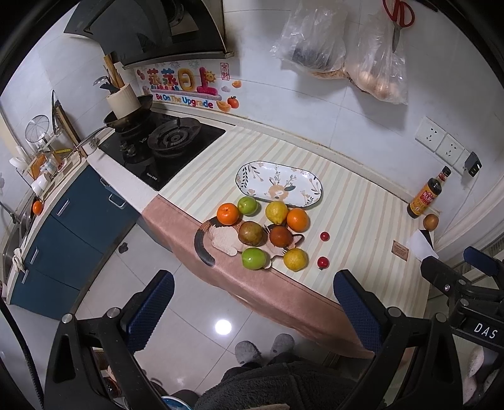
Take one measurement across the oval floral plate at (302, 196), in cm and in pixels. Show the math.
Real span ≈ 28.3 cm
Edges: (235, 175), (322, 193)
Span in the image = sqrt((322 - 235)^2 + (193 - 175)^2) = 89 px
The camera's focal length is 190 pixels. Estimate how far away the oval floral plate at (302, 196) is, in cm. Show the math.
Depth = focal length * real span / span in the image = 190 * 28.3 / 89 = 60.4 cm
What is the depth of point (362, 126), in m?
0.518
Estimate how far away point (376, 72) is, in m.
0.290
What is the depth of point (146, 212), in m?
0.581
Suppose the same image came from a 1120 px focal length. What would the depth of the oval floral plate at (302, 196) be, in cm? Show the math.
Depth = focal length * real span / span in the image = 1120 * 28.3 / 89 = 356.1 cm
